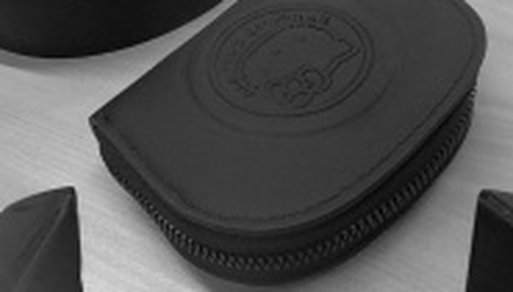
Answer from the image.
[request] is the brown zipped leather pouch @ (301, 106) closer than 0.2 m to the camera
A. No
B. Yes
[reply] B
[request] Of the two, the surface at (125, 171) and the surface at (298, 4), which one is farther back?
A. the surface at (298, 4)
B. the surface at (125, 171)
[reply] A
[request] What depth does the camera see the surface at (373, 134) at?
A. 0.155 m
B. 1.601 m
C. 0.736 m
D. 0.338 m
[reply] A
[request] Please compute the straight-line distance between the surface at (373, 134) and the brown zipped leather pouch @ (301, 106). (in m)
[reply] 0.022 m
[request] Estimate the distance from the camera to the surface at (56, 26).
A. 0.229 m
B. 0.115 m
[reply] A
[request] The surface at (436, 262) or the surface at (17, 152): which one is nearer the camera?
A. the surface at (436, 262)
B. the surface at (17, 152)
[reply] A
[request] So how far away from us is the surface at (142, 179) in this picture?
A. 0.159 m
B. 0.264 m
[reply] A
